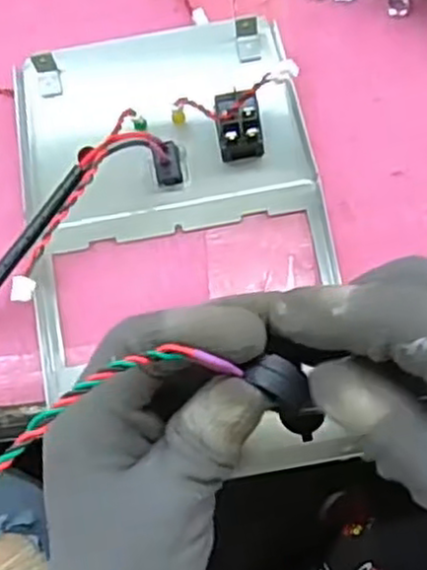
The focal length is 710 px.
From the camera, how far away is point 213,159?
38.3cm

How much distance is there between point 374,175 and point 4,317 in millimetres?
204

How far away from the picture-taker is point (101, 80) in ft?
1.29

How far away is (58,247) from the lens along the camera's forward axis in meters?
0.38

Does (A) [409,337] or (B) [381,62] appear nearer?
(A) [409,337]

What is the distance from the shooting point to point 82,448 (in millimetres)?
238

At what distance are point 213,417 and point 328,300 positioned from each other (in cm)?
5.4

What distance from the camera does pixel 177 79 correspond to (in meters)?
0.39

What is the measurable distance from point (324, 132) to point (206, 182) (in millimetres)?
71

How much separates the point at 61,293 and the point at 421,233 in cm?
18.5

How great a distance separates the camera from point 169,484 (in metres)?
0.23

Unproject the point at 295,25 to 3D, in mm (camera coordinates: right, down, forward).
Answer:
(47, -142, 419)

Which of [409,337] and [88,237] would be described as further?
[88,237]

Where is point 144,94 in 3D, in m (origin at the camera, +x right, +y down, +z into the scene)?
(-0.035, -0.097, 0.393)

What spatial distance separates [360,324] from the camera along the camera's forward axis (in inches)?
8.49

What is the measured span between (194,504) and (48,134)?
0.23 m

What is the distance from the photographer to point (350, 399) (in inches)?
8.71

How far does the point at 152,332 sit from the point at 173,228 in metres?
0.15

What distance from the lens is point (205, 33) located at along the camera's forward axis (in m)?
0.39

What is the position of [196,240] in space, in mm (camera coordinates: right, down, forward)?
(-8, -22, 374)
